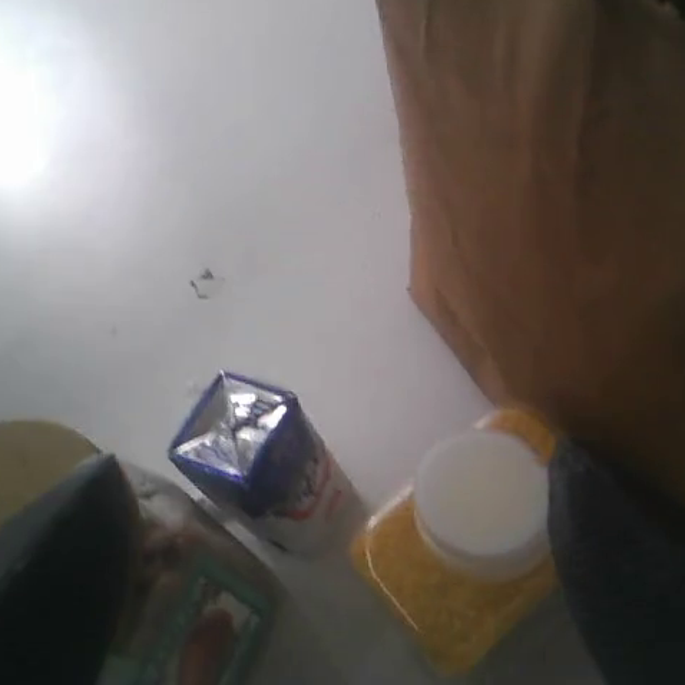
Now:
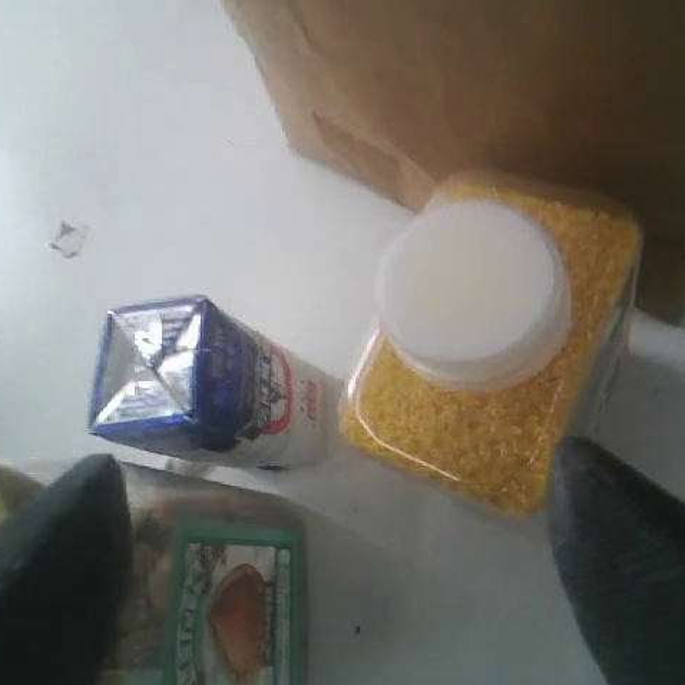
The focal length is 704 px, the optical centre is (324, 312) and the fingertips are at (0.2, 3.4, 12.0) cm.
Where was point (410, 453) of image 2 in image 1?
[392, 593]
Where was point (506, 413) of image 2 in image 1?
[471, 598]
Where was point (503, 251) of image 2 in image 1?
[517, 484]
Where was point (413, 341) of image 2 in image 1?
[429, 518]
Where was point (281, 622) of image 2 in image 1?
[228, 672]
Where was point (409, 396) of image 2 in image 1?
[410, 550]
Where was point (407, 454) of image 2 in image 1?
[389, 593]
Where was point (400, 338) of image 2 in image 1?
[419, 508]
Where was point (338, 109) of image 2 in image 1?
[456, 298]
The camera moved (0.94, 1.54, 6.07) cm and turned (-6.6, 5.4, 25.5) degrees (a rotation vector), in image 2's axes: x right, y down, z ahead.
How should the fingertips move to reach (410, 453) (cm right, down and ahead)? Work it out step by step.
In image 1: (392, 593)
Lens distortion: small, but there's too little parallax to triangulate reliably
Depth by eye ≈ 17.4 cm
Right of the camera = (x - centre x) · depth / focal length = (410 - 324) · 17.4 / 704 = 2.1 cm
Down from the camera = (y - centre y) · depth / focal length = (453 - 312) · 17.4 / 704 = 3.5 cm
From the fingertips = (right, down, depth) - fingertips = (2.1, 3.5, 17.4) - (0.2, 3.4, 12.0) = (1.9, 0.1, 5.4) cm
Would closing now pinch that exact spot? no
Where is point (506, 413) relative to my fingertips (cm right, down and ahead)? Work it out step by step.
In image 1: (471, 598)
Lens distortion: small
Corrected for the turn = (471, 598) rotated by (6.6, -5.4, -25.5) degrees = (486, 434)
Disparity in y = 434 - 413 = 21 px
Pixels from centre = 434 - 312 = 122 px
Depth = (focal length · move down - pixels from centre · move ahead) / disparity = (704 · 1.54 - 122 · 6.07) / 21 = (1084.16 - 740.54) / 21 = 343.62 / 21 = 16.4 cm
Right of the camera = (x - centre x) · depth / focal length = (506 - 324) · 16.4 / 704 = 4.2 cm
Down from the camera = (y - centre y) · depth / focal length = (413 - 312) · 16.4 / 704 = 2.4 cm
From the fingertips = (right, down, depth) - fingertips = (4.2, 2.4, 16.4) - (0.2, 3.4, 12.0) = (4.0, -1.0, 4.4) cm
Would closing now pinch that exact spot? no
